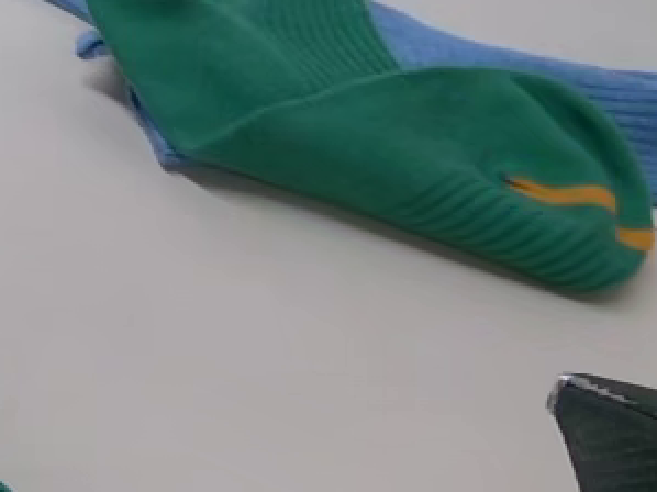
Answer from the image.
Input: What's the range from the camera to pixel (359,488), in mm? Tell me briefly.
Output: Somewhere near 174 mm.
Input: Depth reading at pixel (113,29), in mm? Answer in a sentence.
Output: I'd estimate 245 mm.
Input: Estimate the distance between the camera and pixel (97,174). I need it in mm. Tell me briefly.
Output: Estimated at 230 mm.
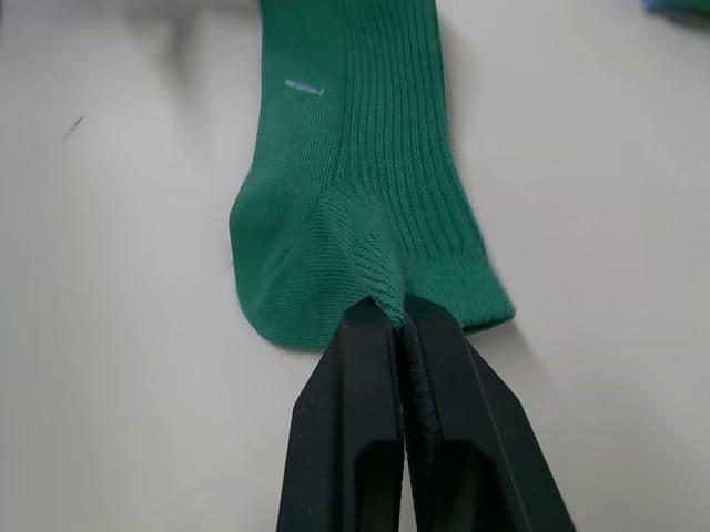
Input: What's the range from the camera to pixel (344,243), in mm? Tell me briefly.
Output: Somewhere near 122 mm.
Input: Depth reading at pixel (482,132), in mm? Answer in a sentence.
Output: I'd estimate 150 mm.
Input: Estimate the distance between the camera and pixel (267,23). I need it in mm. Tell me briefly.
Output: Estimated at 186 mm.
